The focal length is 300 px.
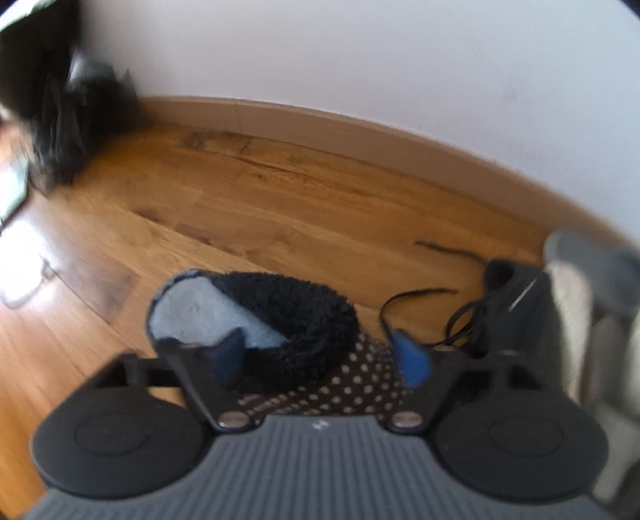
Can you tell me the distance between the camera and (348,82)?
0.301 m

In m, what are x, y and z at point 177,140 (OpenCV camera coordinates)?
(-0.263, -0.222, 0.459)

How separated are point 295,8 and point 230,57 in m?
0.125

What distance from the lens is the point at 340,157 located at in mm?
396

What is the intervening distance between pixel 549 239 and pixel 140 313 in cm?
50.3

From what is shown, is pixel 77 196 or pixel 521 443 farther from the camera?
pixel 77 196

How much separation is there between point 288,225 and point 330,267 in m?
0.076

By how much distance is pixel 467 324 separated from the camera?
28.1 cm

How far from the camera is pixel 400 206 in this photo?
0.357 metres

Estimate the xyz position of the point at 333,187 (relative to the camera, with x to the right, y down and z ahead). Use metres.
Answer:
(0.013, -0.099, 0.379)

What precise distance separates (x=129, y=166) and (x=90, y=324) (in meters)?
0.299

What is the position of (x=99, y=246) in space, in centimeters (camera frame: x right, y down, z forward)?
(-33.1, -2.5, 34.9)

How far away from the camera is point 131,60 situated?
14.05 inches

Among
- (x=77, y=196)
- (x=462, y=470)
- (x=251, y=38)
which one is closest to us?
(x=462, y=470)

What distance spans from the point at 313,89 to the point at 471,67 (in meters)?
0.192

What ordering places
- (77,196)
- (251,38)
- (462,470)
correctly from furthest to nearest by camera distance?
1. (77,196)
2. (251,38)
3. (462,470)

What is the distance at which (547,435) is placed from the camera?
45mm

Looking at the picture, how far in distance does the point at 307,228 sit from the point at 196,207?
0.159 meters

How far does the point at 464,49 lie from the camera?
0.691ft

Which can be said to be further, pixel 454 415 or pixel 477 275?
pixel 477 275

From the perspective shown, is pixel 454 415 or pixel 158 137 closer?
pixel 454 415

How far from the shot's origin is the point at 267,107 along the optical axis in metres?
0.368

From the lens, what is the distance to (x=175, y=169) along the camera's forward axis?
418 mm
